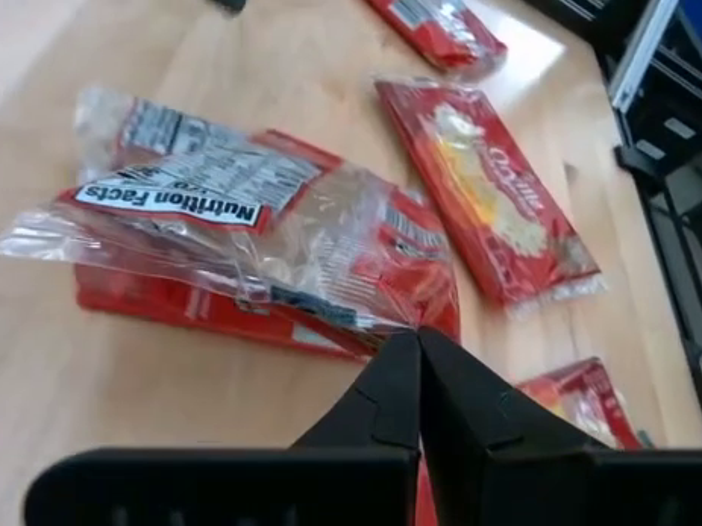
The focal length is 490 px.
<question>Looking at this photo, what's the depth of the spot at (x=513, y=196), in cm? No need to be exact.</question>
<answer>31 cm.</answer>
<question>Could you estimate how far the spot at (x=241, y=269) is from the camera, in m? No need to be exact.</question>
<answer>0.13 m.</answer>
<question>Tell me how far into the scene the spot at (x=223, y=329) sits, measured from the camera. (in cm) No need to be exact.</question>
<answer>19 cm.</answer>
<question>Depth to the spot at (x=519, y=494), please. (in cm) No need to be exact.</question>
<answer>5 cm.</answer>
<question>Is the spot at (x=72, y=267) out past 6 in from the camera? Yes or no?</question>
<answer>Yes.</answer>
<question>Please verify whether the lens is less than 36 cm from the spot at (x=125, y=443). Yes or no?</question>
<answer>Yes.</answer>
